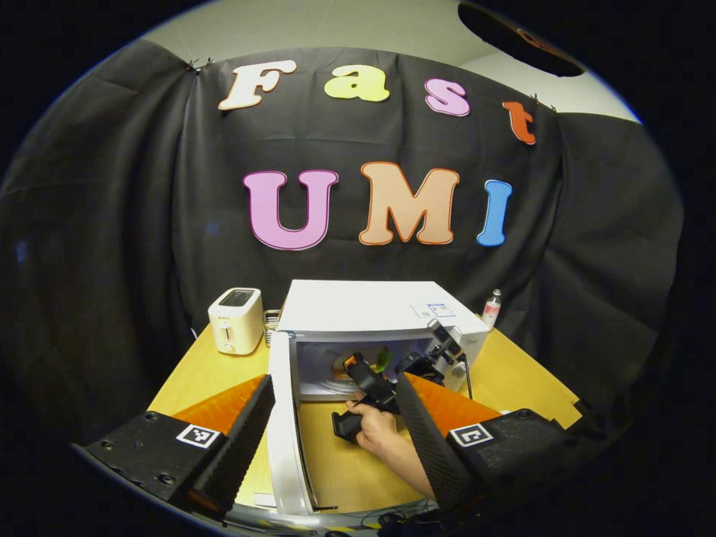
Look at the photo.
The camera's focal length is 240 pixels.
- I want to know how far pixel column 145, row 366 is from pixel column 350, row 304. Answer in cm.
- The distance from pixel column 145, row 366 to pixel column 350, row 304 is 73.2 centimeters.
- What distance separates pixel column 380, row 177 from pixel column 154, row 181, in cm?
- The actual distance between pixel column 380, row 177 and pixel column 154, row 181 is close to 73.5 centimeters.
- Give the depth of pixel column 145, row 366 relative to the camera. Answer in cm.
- The image puts pixel column 145, row 366 at a depth of 47.8 centimeters.
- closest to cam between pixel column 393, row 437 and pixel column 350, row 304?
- For pixel column 393, row 437 versus pixel column 350, row 304, closer to the camera is pixel column 393, row 437.
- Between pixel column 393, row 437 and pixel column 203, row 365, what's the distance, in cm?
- Measured point to point, pixel column 393, row 437 and pixel column 203, row 365 are 52.2 centimeters apart.
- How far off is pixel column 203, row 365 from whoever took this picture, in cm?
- From the viewpoint of this photo, pixel column 203, row 365 is 48.9 centimeters away.
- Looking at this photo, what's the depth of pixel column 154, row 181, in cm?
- From the viewpoint of this photo, pixel column 154, row 181 is 50.2 centimeters away.
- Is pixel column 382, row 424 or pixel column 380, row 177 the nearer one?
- Comparing pixel column 382, row 424 with pixel column 380, row 177, the nearer to the camera is pixel column 382, row 424.
